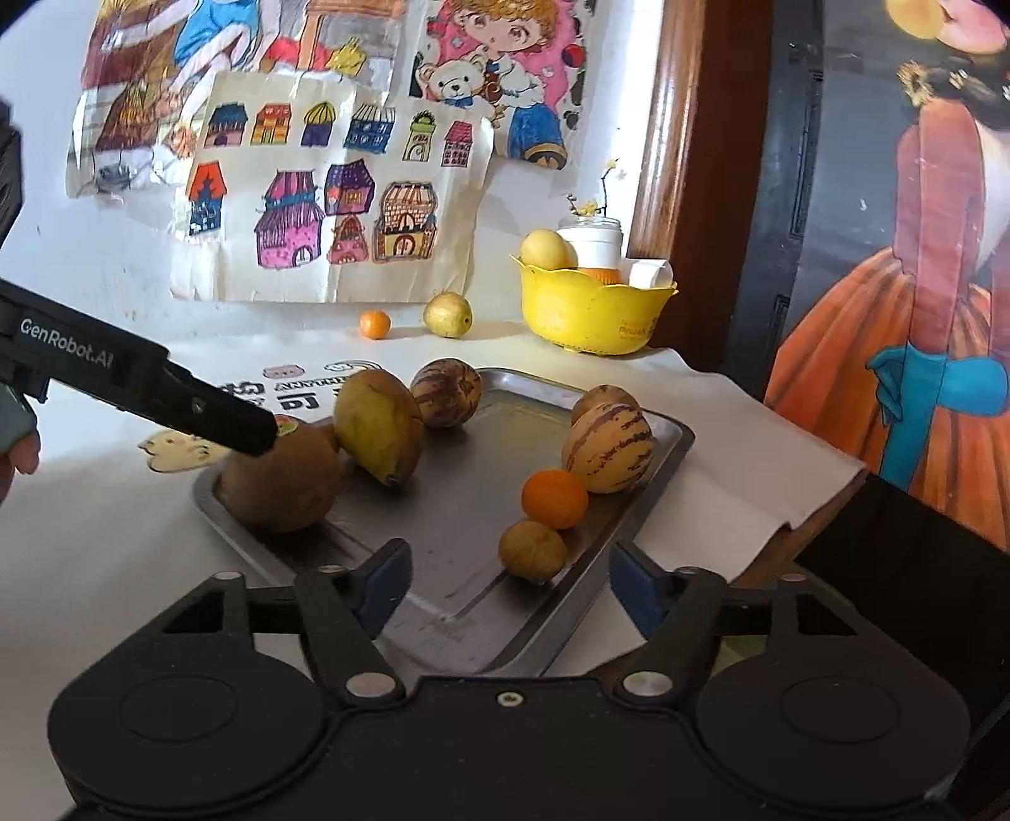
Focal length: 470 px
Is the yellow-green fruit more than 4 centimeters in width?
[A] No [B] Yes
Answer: B
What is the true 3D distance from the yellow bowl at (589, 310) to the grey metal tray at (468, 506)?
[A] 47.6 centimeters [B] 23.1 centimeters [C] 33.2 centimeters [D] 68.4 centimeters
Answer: C
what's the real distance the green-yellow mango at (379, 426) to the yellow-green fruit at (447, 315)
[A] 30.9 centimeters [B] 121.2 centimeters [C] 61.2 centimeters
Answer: A
